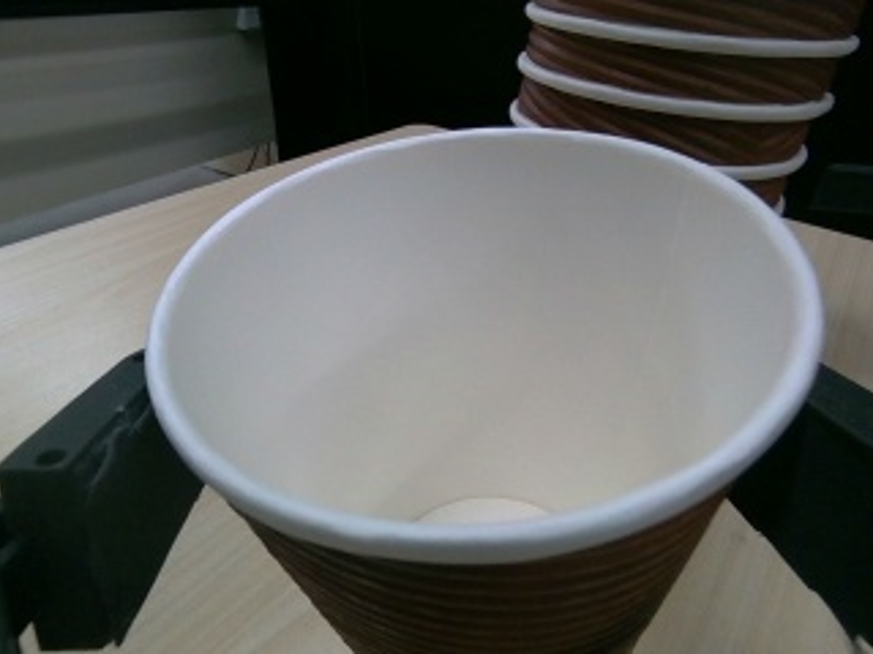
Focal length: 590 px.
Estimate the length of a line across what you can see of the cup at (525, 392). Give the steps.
Actual size ≈ 7.1 cm
Edge pixels: (151, 392), (806, 392)
Size in the image = 806 - 151 = 655 px
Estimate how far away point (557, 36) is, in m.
0.16
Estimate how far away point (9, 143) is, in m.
1.24
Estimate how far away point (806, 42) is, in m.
0.14
